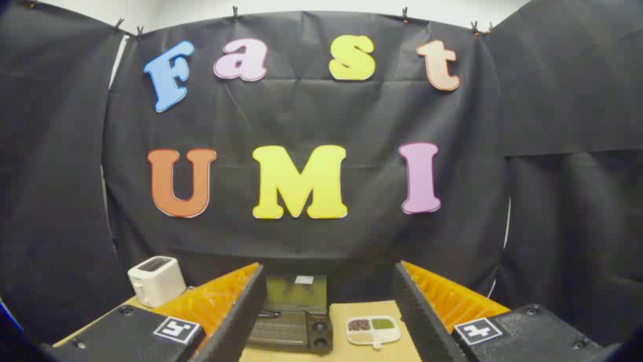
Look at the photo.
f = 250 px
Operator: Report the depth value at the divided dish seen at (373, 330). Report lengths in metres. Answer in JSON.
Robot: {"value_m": 0.632}
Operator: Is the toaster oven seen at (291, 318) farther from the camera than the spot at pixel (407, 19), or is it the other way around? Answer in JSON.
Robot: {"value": "spot at pixel (407, 19)"}
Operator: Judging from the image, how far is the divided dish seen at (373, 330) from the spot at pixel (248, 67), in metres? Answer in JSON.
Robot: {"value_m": 1.198}
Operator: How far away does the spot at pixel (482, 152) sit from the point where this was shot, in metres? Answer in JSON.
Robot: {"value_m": 0.893}
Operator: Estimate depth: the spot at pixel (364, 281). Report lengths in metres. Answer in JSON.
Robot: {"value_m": 0.927}
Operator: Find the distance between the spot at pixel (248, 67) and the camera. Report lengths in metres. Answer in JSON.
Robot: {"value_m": 0.934}
